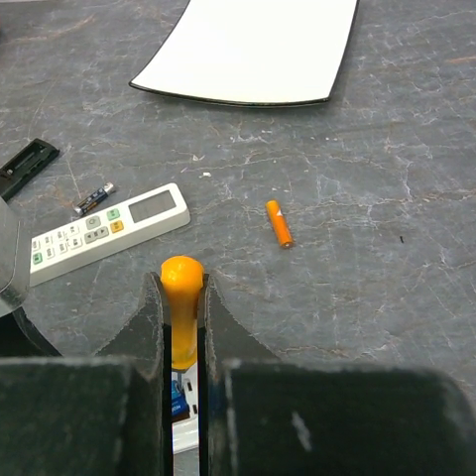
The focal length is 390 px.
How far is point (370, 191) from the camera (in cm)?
31.7
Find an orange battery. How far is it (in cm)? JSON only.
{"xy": [278, 222], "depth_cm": 30.5}
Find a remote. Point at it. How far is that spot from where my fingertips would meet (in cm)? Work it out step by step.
Where the fingertips would meet: at (185, 286), depth ≈ 14.9 cm
Remote: at (157, 212), depth ≈ 32.0 cm
Ahead = object depth - fingertip depth = 32.0 - 14.9 = 17.1 cm
Right of the fingertips ≈ -2.6 cm
Down from the fingertips ≈ -4.0 cm
Distance = √(ahead² + right² + down²) = √(17.1² + (-2.6)² + (-4.0)²) = 17.8 cm
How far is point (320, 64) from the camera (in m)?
0.393
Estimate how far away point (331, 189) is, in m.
0.325
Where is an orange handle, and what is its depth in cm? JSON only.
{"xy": [180, 272], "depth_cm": 12.7}
